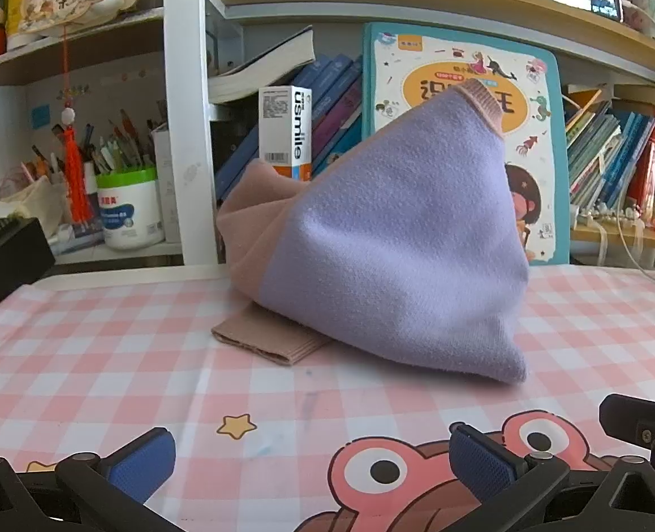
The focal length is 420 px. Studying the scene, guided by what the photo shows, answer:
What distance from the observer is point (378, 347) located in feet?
0.800

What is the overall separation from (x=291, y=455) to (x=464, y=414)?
0.098 meters

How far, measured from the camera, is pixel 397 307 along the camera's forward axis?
247mm

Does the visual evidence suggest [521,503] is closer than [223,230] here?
Yes

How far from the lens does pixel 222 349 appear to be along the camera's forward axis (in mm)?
276

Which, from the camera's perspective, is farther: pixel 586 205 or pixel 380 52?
pixel 586 205

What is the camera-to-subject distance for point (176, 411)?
0.701 ft

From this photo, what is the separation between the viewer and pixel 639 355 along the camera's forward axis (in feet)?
0.868

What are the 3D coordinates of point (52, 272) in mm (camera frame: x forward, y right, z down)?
(457, -348, -4)

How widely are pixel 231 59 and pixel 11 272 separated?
461 mm

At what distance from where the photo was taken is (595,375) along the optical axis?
0.243 m

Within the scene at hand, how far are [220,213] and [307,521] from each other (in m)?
0.307

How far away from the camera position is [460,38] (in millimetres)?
436

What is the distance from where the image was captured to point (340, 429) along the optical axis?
0.203m

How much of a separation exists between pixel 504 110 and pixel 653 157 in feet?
1.037

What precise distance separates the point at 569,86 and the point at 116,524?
0.723m

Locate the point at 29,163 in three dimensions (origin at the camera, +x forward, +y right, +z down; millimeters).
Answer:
(567, -491, -193)

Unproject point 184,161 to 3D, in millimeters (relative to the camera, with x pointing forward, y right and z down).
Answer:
(408, -145, -111)

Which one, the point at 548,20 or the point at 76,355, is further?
the point at 548,20

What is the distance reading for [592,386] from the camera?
0.755 feet

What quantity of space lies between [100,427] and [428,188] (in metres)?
0.253

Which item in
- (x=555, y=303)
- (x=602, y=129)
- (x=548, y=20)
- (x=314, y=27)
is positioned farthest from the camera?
(x=314, y=27)

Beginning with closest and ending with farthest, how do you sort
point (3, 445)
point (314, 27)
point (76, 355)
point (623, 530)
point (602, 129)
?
point (623, 530), point (3, 445), point (76, 355), point (602, 129), point (314, 27)
